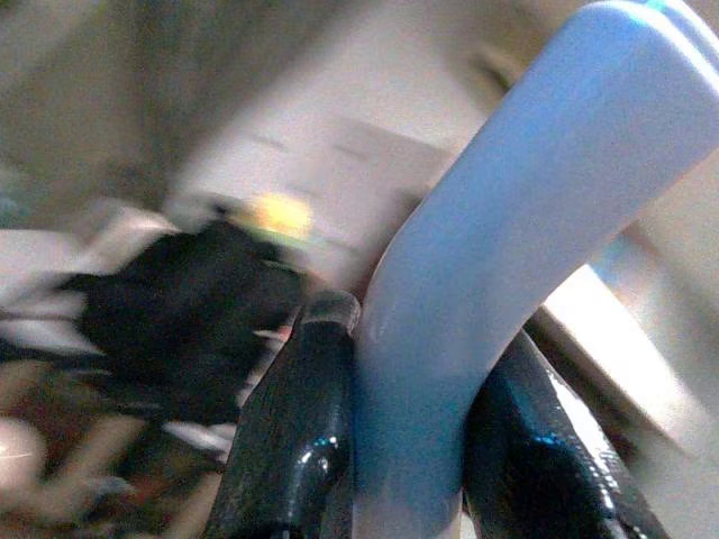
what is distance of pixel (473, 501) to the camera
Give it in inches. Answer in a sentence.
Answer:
In this image, the depth of pixel (473, 501) is roughly 2.7in.
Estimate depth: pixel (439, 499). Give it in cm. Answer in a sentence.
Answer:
In this image, the depth of pixel (439, 499) is roughly 7.4cm.
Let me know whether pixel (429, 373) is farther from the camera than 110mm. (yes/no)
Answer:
No.
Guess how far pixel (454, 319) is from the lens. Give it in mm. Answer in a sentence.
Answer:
Along the camera's viewing axis, pixel (454, 319) is 62mm out.
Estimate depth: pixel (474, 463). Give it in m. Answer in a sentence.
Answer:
The estimated depth of pixel (474, 463) from the camera is 0.069m.
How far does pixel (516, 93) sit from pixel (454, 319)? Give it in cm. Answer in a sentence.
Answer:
The actual distance between pixel (454, 319) and pixel (516, 93) is close to 3.4cm.
